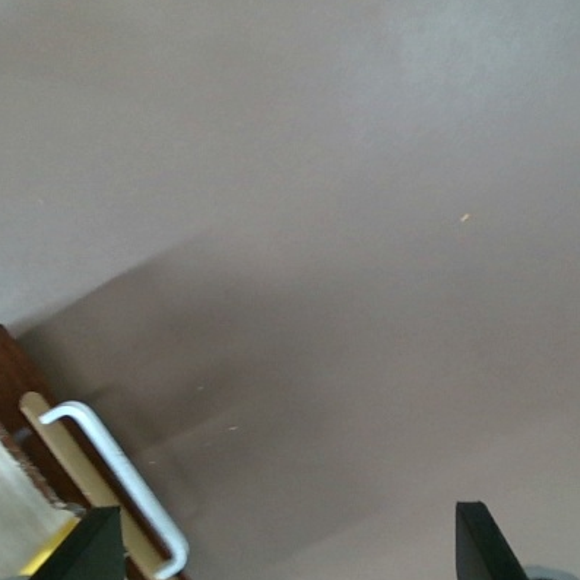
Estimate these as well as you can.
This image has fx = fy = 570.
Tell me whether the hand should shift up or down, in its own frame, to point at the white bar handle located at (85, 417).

Down.

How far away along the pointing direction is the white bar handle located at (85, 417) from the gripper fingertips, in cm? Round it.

Approximately 27 cm.

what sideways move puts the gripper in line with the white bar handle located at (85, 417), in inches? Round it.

7 in to the left.

